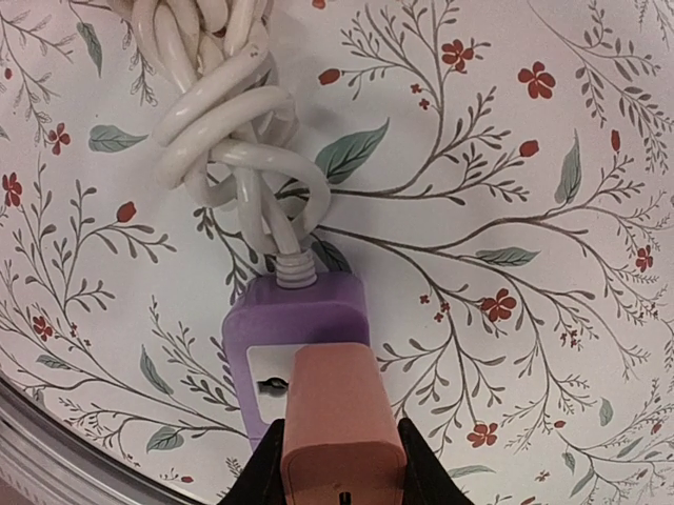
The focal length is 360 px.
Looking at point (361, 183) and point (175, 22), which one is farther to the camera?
point (361, 183)

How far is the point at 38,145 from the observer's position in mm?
128

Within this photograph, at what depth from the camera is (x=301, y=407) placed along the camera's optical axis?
0.079m

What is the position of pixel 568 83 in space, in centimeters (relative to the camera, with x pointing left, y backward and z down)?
(-9.7, -11.9, -7.0)

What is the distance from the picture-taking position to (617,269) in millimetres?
137

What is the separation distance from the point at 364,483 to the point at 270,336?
2.21 inches

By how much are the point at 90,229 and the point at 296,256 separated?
0.329 feet

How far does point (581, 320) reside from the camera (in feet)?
0.469

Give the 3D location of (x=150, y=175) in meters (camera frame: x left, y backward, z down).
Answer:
(0.077, -0.131, -0.031)

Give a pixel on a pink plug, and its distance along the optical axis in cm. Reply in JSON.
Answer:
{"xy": [342, 422], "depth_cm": 7.2}

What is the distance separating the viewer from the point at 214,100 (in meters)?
0.081

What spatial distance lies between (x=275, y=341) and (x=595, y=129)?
15.6 centimetres

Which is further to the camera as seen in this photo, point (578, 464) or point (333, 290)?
point (578, 464)

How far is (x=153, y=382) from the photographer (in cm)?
15.4

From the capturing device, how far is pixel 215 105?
83 millimetres

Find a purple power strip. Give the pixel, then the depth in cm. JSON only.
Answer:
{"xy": [296, 325], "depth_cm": 10.9}

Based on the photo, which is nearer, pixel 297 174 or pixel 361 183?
pixel 297 174

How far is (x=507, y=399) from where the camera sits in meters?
0.153
